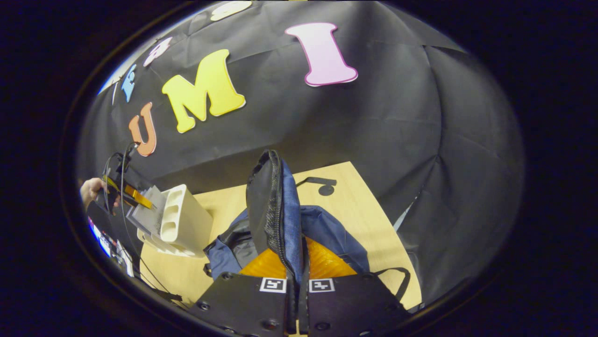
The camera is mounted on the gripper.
Between the blue schoolbag at <326, 229> and the spot at <310, 106>, the one lying at greater depth is the spot at <310, 106>.
Of the spot at <414, 122> and the bookshelf at <186, 222>, the more distant from the viewpoint is the spot at <414, 122>.
The spot at <211, 253> has a depth from the camera of 360 mm.
Straight-line distance, the blue schoolbag at <326, 229> to the bookshelf at <186, 222>: 408 mm.
The spot at <204, 231> appears at a camera distance of 445 mm.
